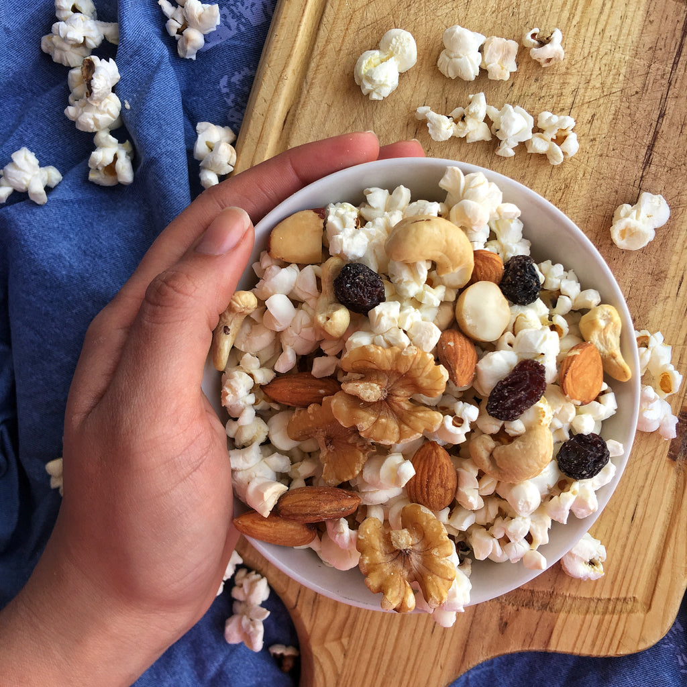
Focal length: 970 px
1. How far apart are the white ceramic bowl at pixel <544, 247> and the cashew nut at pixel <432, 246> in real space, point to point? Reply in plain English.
distance from the white ceramic bowl at pixel <544, 247> to the cashew nut at pixel <432, 246> is roughly 4.9cm
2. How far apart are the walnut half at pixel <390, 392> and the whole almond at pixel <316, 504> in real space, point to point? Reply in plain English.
distance from the walnut half at pixel <390, 392> to the whole almond at pixel <316, 504> is roughly 3.7cm
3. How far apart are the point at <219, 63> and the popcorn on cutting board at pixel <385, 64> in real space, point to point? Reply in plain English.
distance from the point at <219, 63> to the popcorn on cutting board at pixel <385, 64> is roughly 6.9cm
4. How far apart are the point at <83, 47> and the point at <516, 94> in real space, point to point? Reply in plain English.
distance from the point at <83, 47> to the point at <516, 94> is roughly 15.3cm
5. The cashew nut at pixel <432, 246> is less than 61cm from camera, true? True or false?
true
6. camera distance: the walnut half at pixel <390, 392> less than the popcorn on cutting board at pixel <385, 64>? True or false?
true
